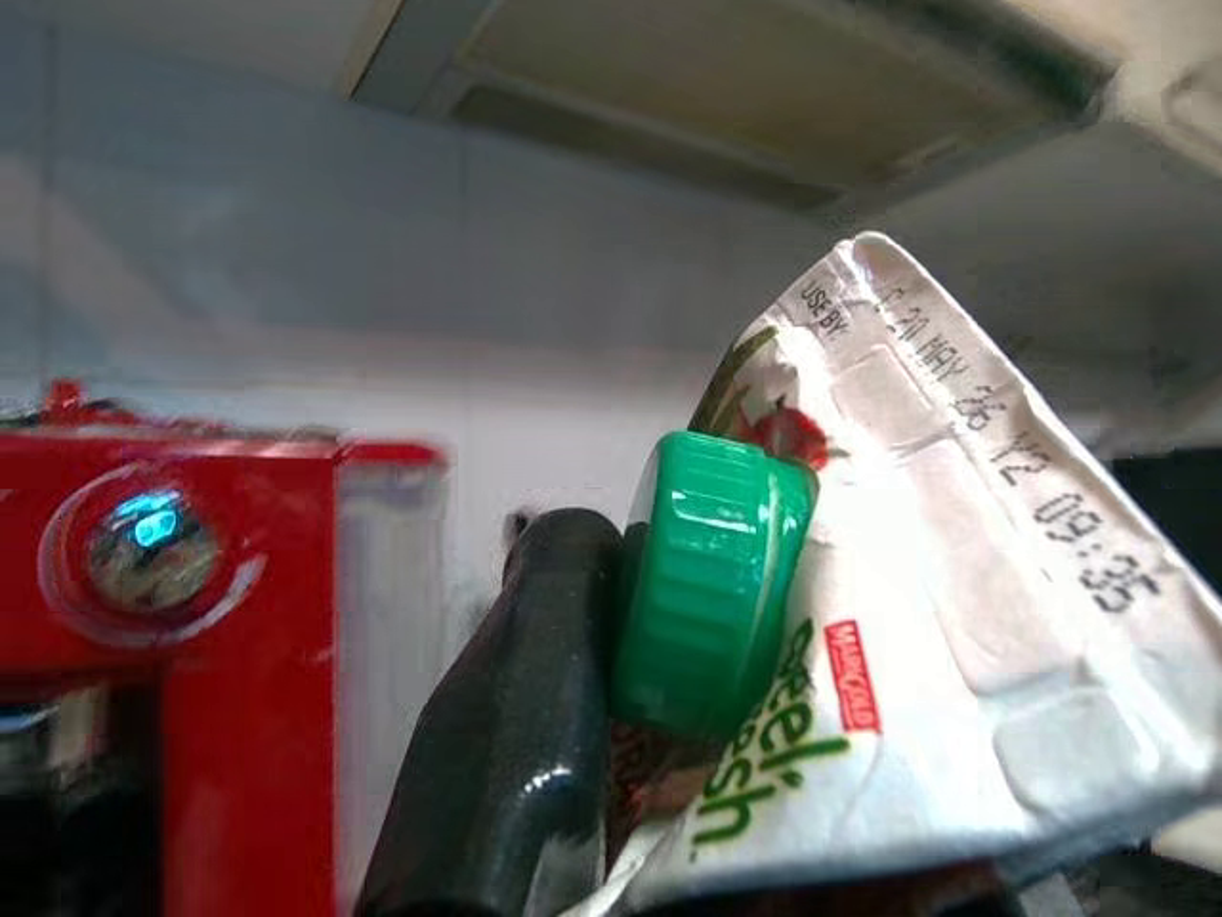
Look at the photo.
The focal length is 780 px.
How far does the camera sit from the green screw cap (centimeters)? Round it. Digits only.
7

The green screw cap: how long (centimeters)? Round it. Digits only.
3

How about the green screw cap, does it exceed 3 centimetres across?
No

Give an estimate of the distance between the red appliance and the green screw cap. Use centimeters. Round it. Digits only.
33

